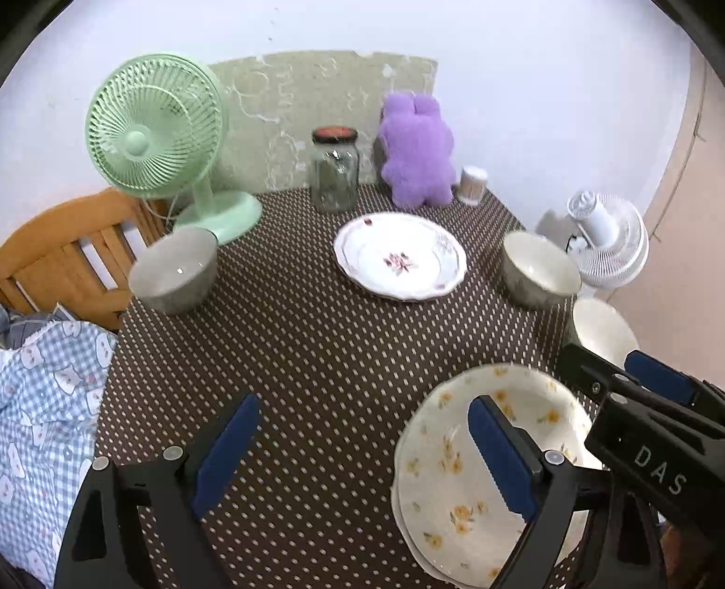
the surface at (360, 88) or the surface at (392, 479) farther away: The surface at (360, 88)
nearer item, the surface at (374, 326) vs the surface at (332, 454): The surface at (332, 454)
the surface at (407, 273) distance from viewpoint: 14.5 in
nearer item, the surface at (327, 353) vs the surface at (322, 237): The surface at (327, 353)
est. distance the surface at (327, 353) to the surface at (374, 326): 2.4 in
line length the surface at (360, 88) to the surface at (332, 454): 21.5 in
